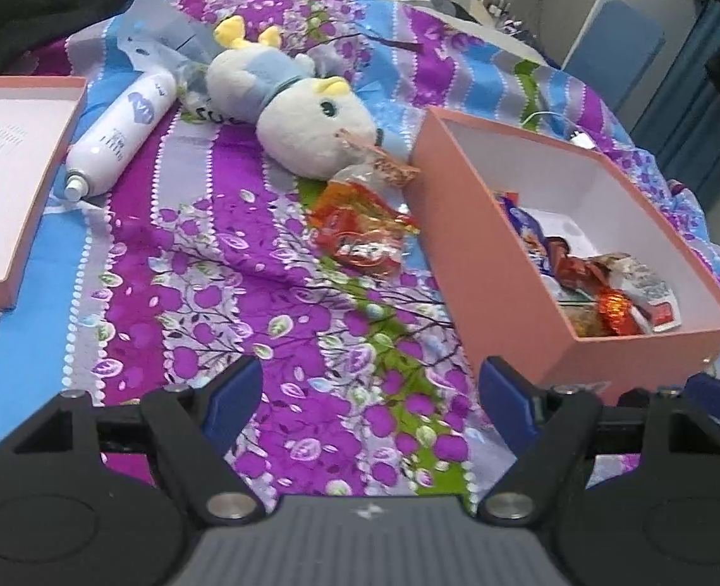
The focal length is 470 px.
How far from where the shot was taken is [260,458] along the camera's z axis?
0.990ft

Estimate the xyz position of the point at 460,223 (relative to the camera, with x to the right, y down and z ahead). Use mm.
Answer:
(96, -66, 442)

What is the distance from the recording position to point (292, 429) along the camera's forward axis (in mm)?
328

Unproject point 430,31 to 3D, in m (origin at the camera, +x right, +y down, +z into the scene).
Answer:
(0.132, -0.492, 0.791)

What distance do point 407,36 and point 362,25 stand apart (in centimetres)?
8.4

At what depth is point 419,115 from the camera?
0.718 m

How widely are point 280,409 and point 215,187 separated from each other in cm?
26.1

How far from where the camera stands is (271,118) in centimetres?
48.5

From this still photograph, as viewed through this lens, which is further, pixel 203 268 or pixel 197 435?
pixel 203 268

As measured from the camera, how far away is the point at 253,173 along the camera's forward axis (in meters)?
0.516

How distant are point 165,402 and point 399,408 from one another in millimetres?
287

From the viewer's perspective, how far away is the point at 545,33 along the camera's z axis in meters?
1.925

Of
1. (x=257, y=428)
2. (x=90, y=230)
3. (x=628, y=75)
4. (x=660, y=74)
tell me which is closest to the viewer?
(x=257, y=428)

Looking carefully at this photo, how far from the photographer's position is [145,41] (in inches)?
20.18

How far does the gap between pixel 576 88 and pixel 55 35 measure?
3.404 feet

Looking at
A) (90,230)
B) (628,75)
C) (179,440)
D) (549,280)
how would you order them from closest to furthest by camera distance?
(179,440) → (90,230) → (549,280) → (628,75)

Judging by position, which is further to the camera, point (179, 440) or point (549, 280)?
point (549, 280)

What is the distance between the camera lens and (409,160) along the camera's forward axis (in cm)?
55.7

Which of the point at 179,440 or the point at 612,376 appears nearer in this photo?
the point at 179,440

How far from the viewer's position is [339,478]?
1.013 ft

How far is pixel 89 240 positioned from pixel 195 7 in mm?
438

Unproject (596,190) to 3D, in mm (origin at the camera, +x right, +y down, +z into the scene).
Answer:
(359, -151, 643)

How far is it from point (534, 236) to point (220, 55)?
16.81 inches
